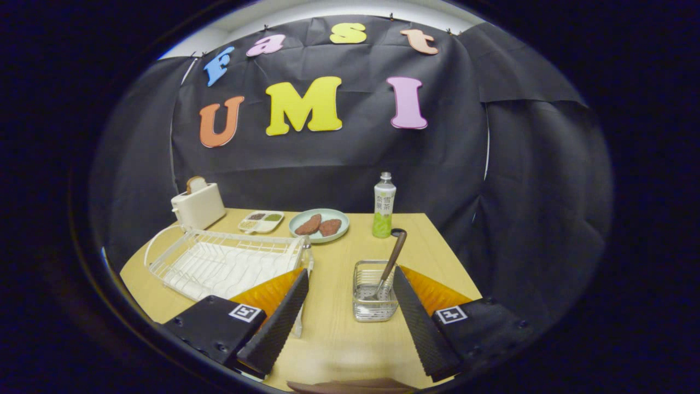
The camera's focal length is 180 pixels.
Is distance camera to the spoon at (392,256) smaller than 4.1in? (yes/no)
No.
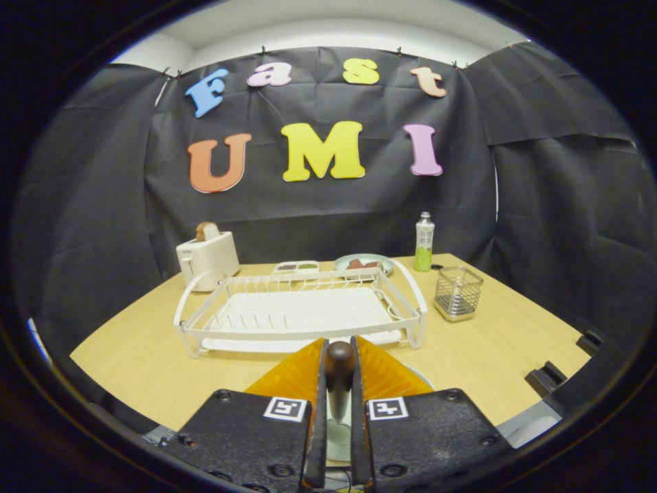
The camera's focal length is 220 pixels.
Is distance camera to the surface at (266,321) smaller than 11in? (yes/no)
No.
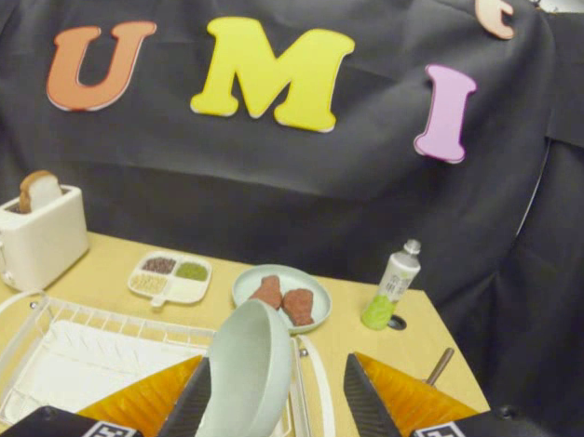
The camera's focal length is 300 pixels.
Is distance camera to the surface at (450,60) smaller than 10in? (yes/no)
No.
